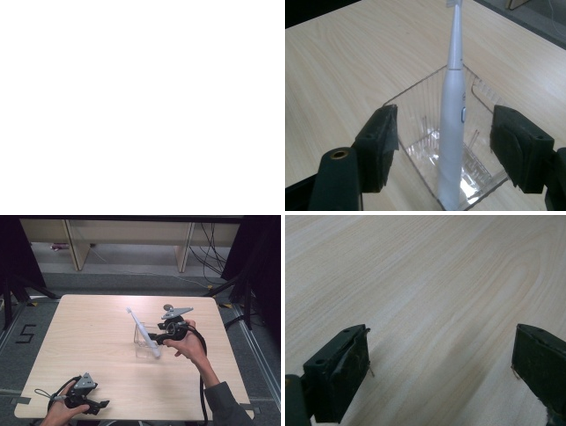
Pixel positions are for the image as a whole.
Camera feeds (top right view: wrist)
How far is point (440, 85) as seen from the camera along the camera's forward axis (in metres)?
0.201

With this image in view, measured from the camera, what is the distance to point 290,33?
16.19 inches

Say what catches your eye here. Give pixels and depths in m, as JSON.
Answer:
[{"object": "white electric toothbrush", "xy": [452, 132], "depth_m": 0.179}]

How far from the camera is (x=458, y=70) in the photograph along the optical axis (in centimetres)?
17.5

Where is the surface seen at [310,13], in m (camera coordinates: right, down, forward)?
(-0.321, -0.257, 0.532)

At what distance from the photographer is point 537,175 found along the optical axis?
2.78 inches

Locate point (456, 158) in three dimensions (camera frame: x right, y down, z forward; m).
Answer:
(0.030, 0.051, 0.183)

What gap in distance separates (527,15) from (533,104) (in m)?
1.552

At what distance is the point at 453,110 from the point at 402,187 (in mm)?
124

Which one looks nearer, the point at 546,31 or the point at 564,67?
the point at 564,67

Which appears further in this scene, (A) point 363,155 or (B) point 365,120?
(B) point 365,120

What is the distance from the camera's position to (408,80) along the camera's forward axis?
33.0cm

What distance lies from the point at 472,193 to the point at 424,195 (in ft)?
0.189

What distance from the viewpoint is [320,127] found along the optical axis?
283 mm

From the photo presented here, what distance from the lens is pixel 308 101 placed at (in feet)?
1.015

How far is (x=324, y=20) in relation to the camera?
43.6 centimetres

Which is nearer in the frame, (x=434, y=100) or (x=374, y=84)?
(x=434, y=100)

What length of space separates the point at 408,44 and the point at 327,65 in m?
0.158
